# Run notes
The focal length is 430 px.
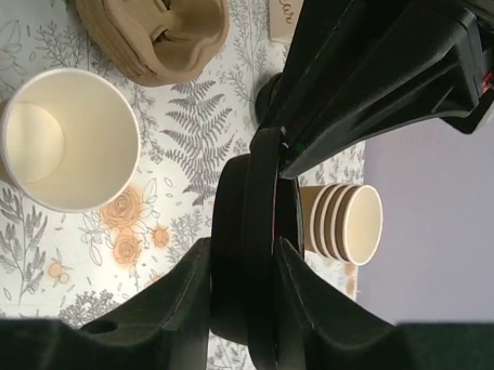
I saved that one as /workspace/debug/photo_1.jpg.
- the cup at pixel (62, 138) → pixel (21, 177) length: 0.045 m
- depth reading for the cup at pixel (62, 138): 0.343 m
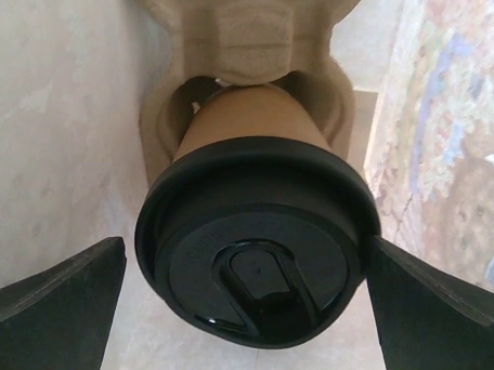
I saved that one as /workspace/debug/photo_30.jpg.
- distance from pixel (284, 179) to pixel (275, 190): 0.007 m
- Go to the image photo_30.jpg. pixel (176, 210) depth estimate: 0.148 m
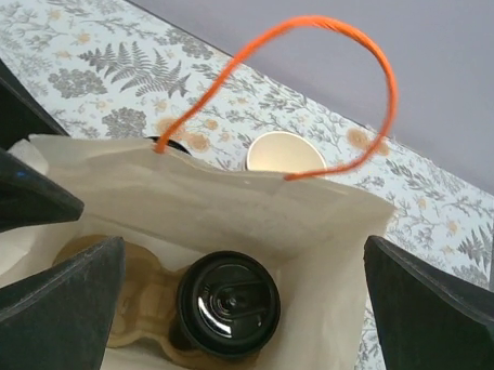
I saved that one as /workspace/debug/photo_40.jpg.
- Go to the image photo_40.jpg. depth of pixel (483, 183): 0.698 m
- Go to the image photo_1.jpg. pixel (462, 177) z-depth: 0.645 m
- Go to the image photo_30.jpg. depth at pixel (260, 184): 0.140 m
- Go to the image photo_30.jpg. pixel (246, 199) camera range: 0.135 m
